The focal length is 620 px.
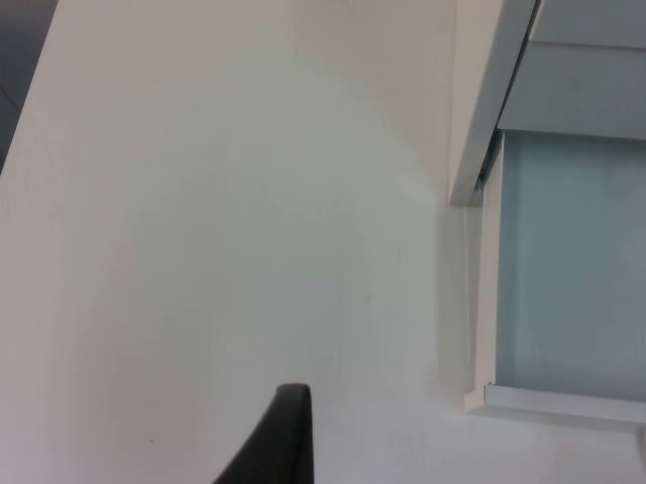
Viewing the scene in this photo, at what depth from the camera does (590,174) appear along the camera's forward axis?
1.525 feet

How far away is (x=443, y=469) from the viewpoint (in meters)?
0.40

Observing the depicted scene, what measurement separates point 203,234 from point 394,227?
148 mm

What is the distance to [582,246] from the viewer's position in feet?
1.51

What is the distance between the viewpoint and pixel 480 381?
16.00 inches

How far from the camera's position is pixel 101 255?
0.48 metres

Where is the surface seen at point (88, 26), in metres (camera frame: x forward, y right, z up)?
(0.581, -0.222, 0.211)

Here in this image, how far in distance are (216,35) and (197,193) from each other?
0.17 meters

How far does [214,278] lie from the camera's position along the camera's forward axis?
0.46 m

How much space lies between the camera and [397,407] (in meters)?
0.42

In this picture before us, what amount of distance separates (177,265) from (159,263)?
13 millimetres

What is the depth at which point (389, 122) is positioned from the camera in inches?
20.45

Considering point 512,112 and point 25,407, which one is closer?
point 512,112

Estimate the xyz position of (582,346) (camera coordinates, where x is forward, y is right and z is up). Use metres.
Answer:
(0.429, 0.176, -0.064)

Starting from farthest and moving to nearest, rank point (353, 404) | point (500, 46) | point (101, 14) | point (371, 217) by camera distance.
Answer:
point (101, 14)
point (371, 217)
point (353, 404)
point (500, 46)

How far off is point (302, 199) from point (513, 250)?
6.52 inches

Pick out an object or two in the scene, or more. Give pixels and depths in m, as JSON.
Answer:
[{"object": "white table", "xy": [203, 253], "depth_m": 0.473}]

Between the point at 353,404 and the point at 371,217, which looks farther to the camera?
the point at 371,217
